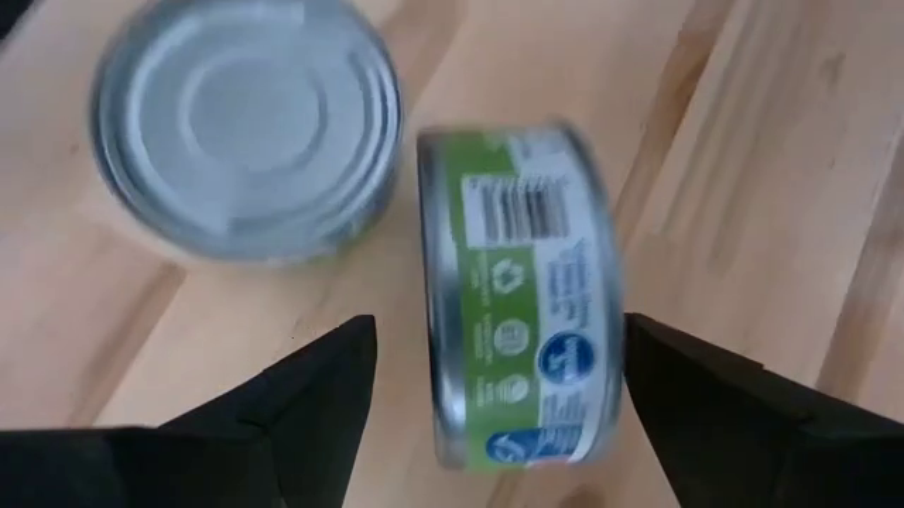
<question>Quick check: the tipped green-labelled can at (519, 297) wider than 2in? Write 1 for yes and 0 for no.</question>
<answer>0</answer>
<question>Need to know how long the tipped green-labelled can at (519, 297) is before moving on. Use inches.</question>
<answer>2.6</answer>
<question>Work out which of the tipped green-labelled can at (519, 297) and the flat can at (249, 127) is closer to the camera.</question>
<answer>tipped green-labelled can</answer>
